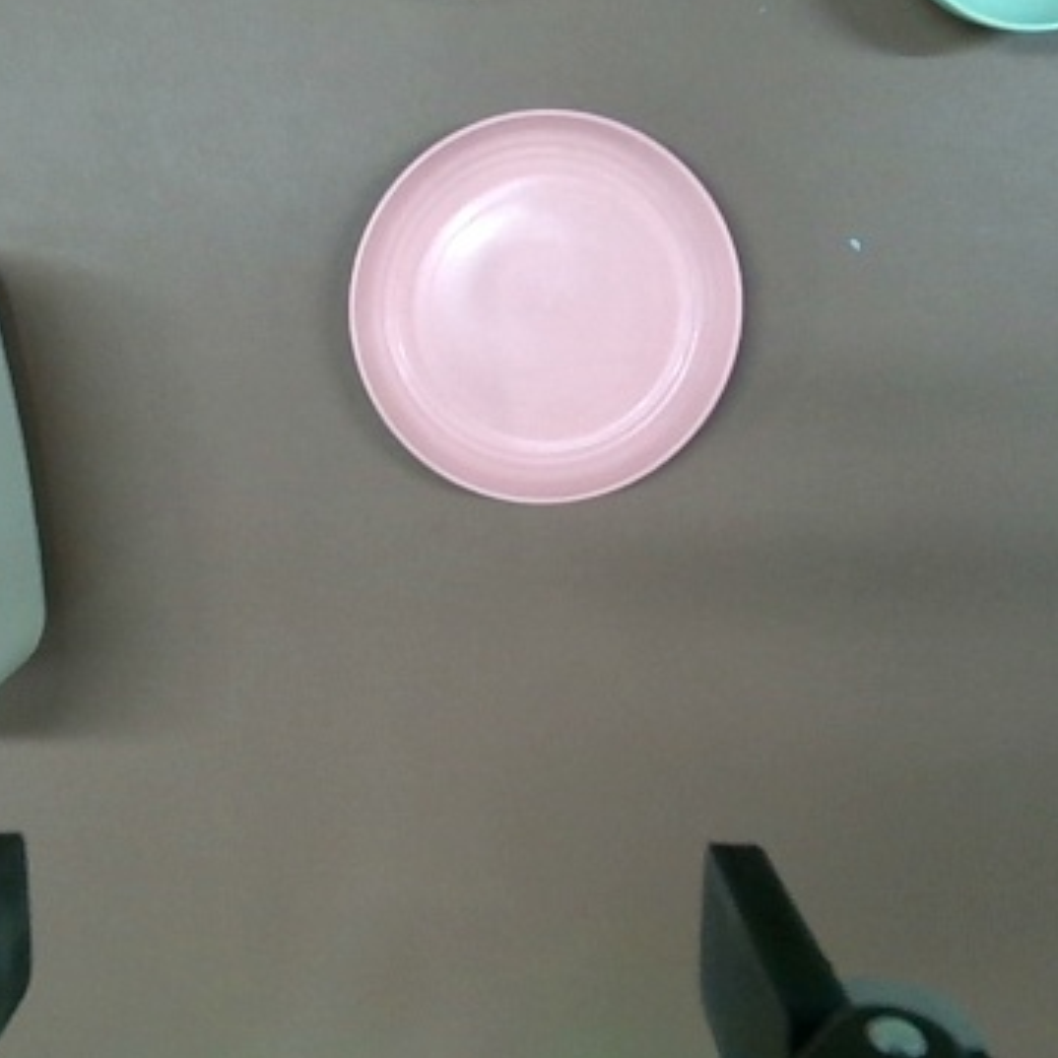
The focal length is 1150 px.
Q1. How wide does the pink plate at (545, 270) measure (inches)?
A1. The estimated width of the pink plate at (545, 270) is 7.9 inches.

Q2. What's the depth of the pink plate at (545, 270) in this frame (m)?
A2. Along the camera's viewing axis, the pink plate at (545, 270) is 0.598 meters out.

